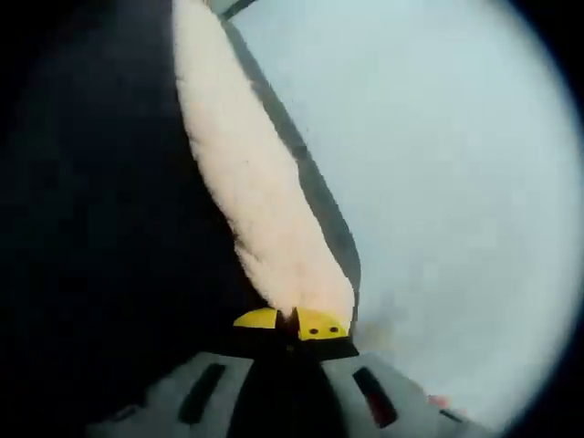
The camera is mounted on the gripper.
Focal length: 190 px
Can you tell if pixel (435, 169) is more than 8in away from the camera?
Yes.
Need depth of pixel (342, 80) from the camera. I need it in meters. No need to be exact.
Approximately 0.42m.
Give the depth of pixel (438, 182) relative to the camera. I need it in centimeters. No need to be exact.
Approximately 37cm.
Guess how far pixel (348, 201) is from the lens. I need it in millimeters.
Approximately 474mm.
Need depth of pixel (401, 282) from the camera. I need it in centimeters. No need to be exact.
Approximately 44cm.
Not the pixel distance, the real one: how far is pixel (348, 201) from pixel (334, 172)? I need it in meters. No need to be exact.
Approximately 0.08m.
